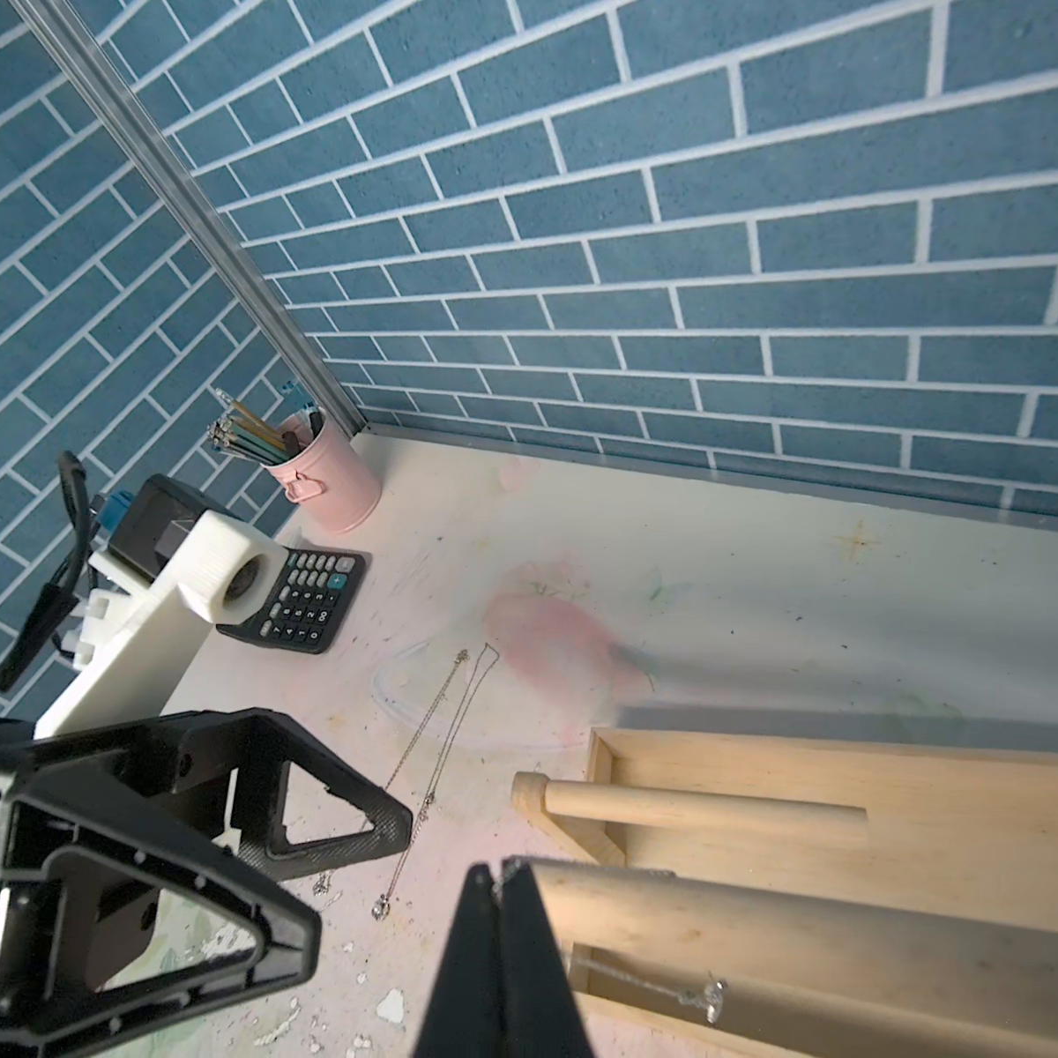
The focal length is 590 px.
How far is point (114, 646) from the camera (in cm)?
19.0
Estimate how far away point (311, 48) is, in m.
0.459
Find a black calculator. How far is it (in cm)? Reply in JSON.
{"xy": [297, 622], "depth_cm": 64.3}
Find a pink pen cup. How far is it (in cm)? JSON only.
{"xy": [327, 479], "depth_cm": 68.1}
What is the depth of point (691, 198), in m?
0.390
